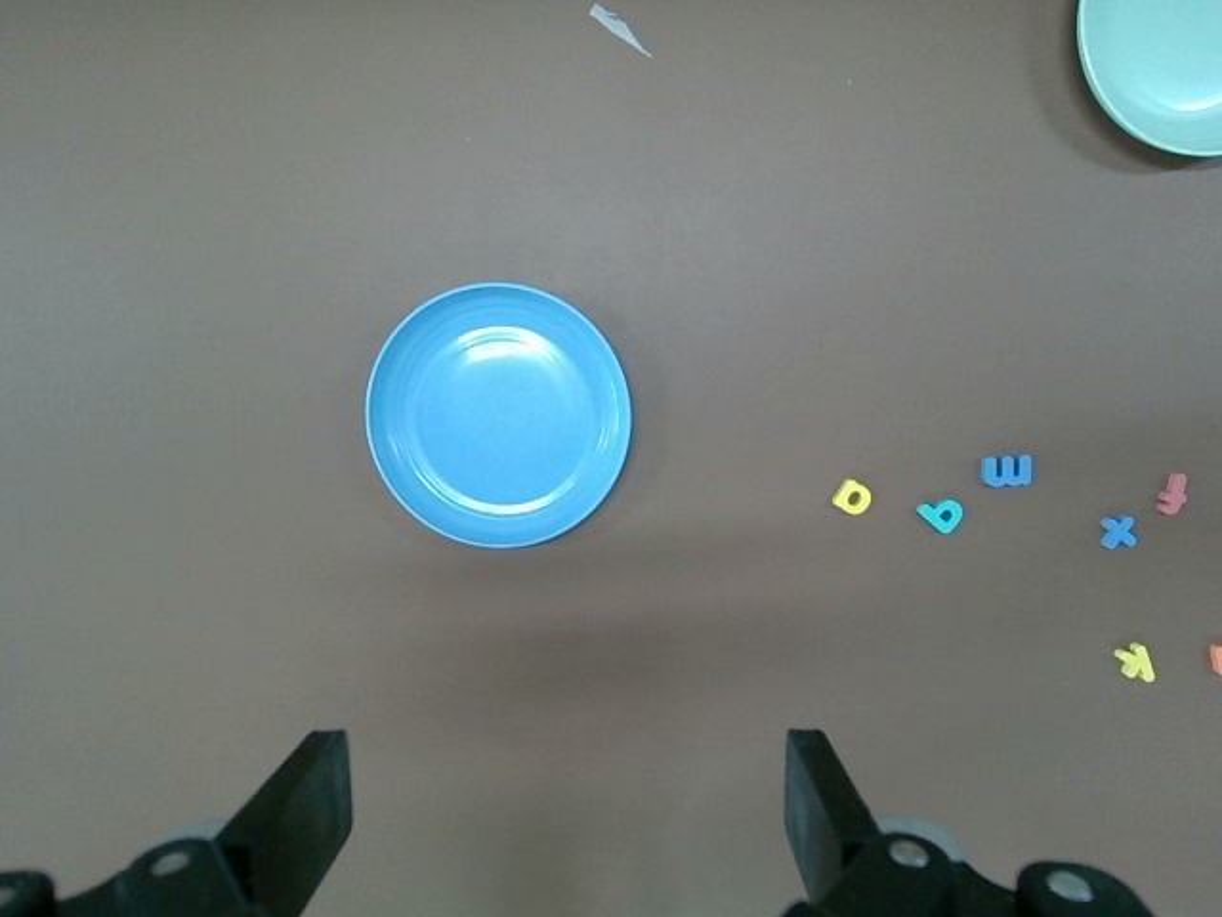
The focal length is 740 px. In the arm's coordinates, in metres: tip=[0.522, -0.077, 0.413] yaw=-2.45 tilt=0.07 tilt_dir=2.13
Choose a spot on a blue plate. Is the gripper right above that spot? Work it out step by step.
Blue plate: pixel (499, 417)
Spot straight below the gripper: (608, 464)
Gap right in the picture ≈ -0.083 m
Gap up in the picture ≈ 0.036 m
Picture right, in the arm's axes = (cos(yaw), sin(yaw)) = (cos(-2.45), sin(-2.45)) = (-0.770, -0.638)
Picture up, in the arm's axes = (-sin(yaw), cos(yaw)) = (0.638, -0.770)
Move = gap right × picture right + gap up × picture up = -0.083 × (-0.770, -0.638) + 0.036 × (0.638, -0.770) = (0.087, 0.025) m
New position = tip + move = (0.522, -0.077) + (0.087, 0.025) = (0.609, -0.052) m
Length of the move = √(0.087² + 0.025²) = 0.091 m
Lined up (within 0.02 m)? 0.091 ≥ 0.02, so no
